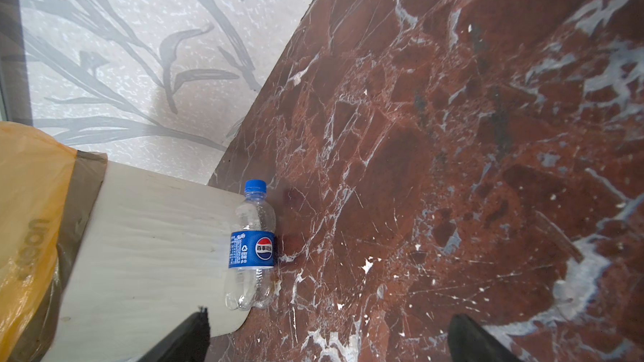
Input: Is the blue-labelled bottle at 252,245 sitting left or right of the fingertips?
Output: left
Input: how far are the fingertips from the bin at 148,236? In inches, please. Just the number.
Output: 10.7
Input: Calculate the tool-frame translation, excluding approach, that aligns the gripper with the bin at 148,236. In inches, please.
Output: 7.8 left; 3.4 down
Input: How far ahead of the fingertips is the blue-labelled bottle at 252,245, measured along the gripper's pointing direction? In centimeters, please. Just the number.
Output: 18.0
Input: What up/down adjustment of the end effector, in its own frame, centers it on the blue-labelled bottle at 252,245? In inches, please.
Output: 4.4 down
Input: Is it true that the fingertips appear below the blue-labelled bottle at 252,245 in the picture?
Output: yes
